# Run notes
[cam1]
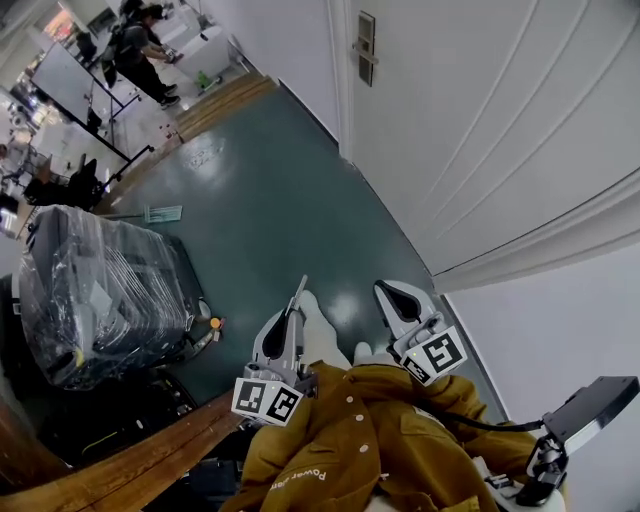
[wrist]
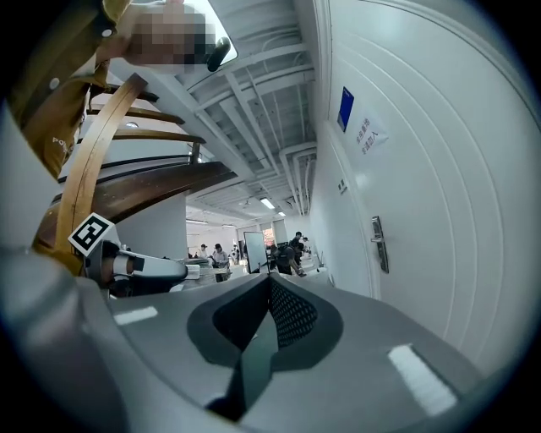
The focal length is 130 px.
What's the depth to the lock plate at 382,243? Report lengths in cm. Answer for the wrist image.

58.0

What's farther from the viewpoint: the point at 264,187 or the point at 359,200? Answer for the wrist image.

point at 264,187

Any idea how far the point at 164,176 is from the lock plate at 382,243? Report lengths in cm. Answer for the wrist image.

158.4

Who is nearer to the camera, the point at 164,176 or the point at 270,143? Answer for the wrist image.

point at 164,176

